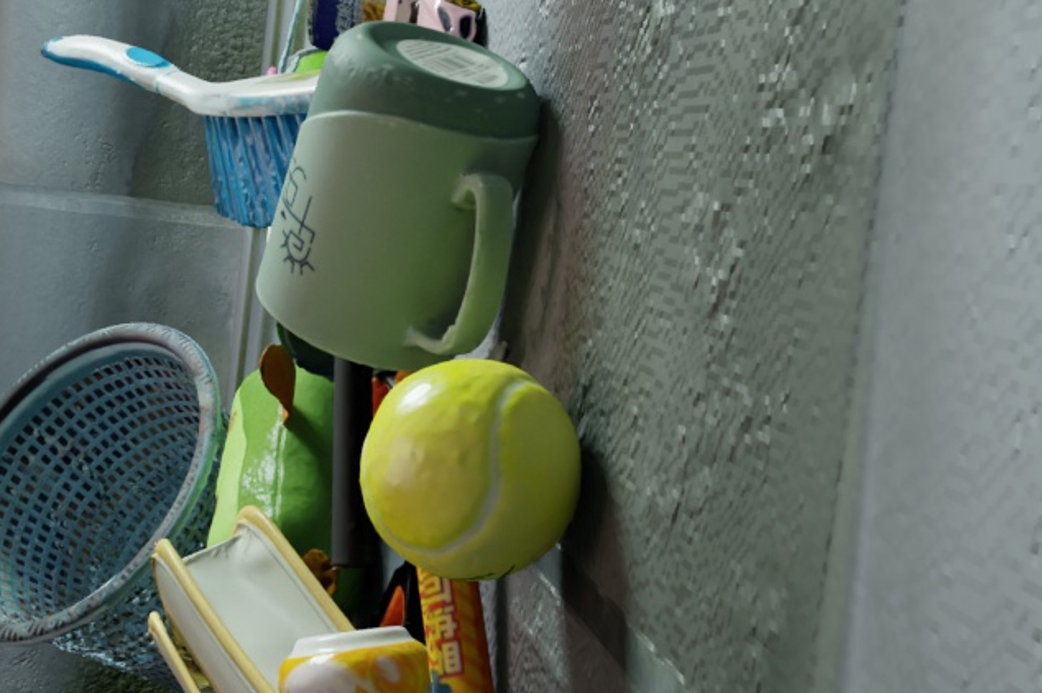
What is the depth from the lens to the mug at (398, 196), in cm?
54.0
